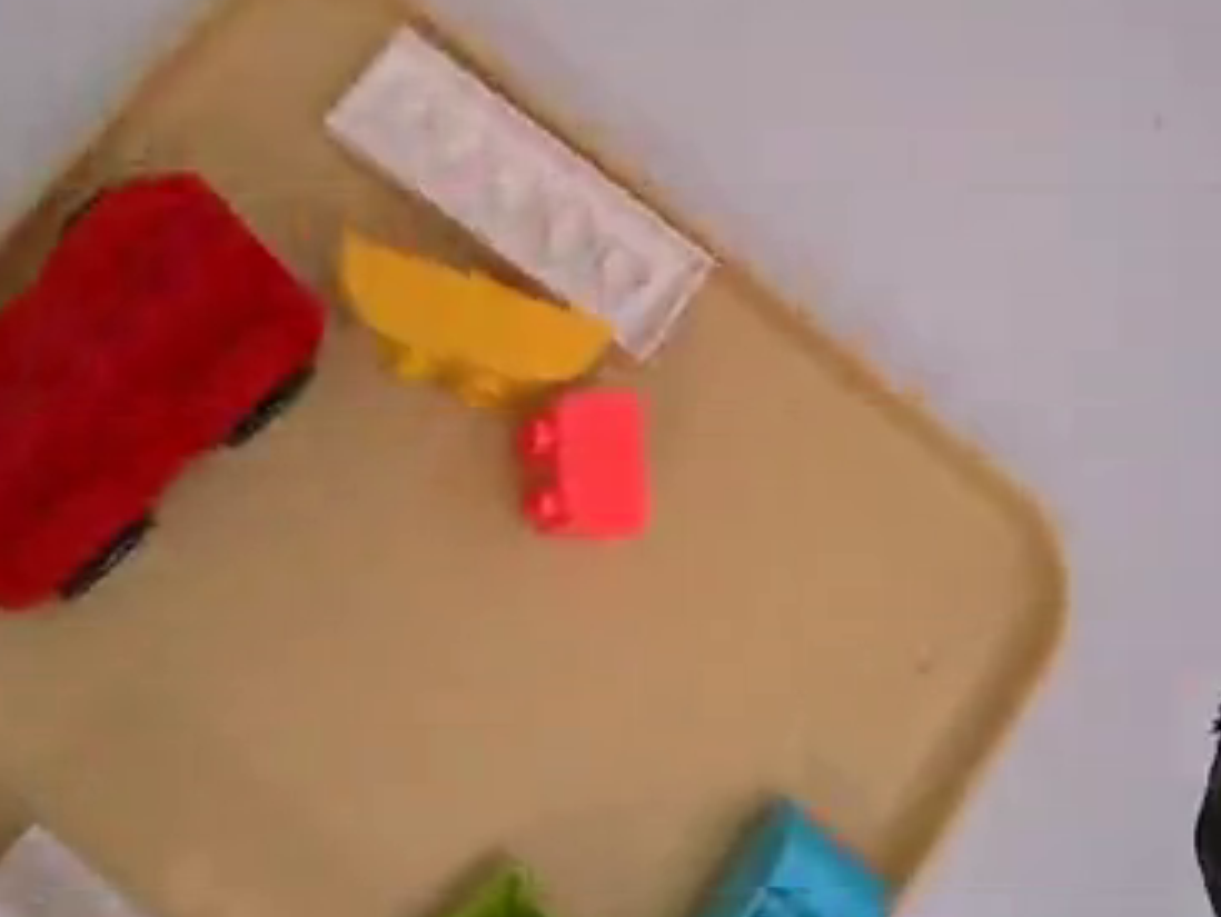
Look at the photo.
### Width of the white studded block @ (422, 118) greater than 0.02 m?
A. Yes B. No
A

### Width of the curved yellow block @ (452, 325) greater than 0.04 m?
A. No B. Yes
A

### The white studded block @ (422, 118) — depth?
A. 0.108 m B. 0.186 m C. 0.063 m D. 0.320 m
D

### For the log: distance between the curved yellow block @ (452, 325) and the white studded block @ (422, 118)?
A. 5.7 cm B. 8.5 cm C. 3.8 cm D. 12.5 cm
A

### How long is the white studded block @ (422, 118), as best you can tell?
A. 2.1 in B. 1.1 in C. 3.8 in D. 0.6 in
C

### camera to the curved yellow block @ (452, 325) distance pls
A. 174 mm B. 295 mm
B

